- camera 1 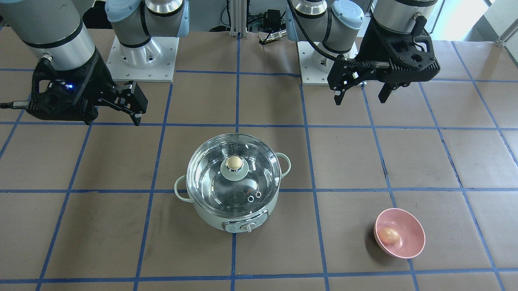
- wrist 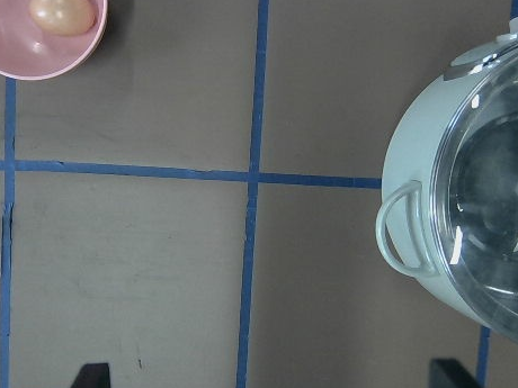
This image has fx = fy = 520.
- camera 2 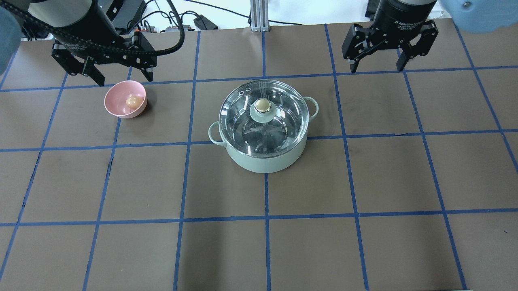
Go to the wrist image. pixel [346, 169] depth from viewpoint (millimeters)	513
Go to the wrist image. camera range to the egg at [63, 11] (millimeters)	450
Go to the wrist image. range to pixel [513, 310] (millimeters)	422
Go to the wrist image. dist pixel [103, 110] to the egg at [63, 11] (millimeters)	97
